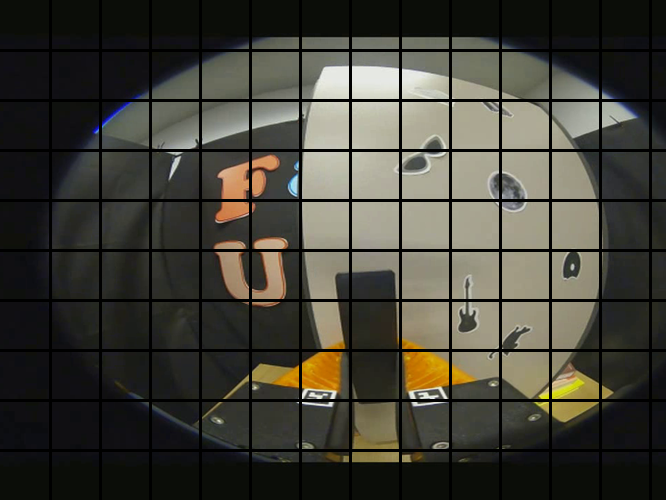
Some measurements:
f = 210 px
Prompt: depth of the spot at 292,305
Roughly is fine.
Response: 30 inches.

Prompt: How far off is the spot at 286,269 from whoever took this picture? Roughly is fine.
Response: 29 inches.

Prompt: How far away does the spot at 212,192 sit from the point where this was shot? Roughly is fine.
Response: 29 inches.

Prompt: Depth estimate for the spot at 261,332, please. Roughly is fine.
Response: 31 inches.

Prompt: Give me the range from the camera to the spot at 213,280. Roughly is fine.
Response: 29 inches.

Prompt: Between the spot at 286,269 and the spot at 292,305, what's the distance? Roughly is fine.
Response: 6 inches.

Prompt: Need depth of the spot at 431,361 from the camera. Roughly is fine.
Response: 4 inches.

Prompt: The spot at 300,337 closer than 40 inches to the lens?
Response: Yes.

